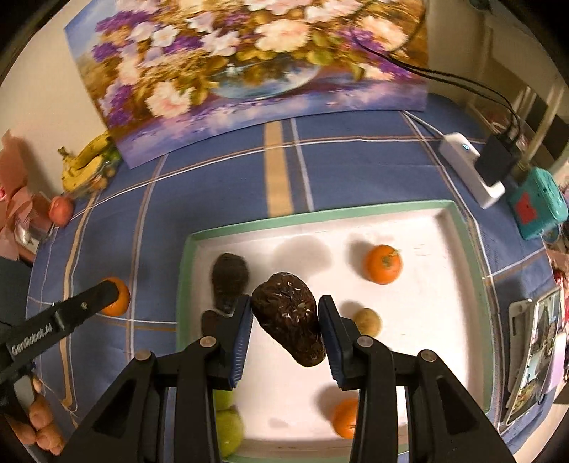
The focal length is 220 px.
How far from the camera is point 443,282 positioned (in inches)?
6.91

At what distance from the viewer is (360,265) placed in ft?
0.658

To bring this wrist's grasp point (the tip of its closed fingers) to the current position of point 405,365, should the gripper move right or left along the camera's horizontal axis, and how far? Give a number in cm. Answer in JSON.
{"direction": "right", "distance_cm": 4.7}

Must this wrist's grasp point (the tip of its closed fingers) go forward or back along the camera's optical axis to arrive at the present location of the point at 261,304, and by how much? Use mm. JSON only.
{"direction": "back", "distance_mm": 19}

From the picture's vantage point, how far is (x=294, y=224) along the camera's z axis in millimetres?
212

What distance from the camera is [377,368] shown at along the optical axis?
0.203 feet

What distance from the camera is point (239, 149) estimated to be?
297mm

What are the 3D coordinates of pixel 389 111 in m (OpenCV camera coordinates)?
(0.183, -0.229, 0.295)

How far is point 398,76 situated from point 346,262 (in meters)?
0.317

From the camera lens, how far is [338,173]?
24.5 cm

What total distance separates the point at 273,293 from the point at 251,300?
0.050 ft

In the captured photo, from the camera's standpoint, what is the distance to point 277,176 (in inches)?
10.06

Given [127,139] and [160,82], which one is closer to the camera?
[160,82]

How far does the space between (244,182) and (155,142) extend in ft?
0.728

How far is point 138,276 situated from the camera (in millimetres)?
241

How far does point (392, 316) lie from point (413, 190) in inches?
5.88

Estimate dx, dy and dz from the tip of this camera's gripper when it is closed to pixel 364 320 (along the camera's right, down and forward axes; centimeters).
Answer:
(6.4, 2.5, 3.0)

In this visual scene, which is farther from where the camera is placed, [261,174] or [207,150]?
[207,150]

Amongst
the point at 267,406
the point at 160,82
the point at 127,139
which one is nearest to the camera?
the point at 267,406

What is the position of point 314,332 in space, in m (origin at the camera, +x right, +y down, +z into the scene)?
(0.016, 0.046, 0.106)

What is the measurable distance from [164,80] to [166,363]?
37.1cm

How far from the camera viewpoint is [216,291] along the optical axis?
0.622ft

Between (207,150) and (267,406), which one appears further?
(207,150)

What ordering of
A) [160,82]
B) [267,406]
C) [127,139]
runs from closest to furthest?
1. [267,406]
2. [160,82]
3. [127,139]

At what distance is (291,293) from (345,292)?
0.101 meters

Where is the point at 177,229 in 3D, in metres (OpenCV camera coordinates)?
(-0.135, -0.019, 0.255)

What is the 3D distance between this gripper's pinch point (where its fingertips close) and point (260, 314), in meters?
0.023
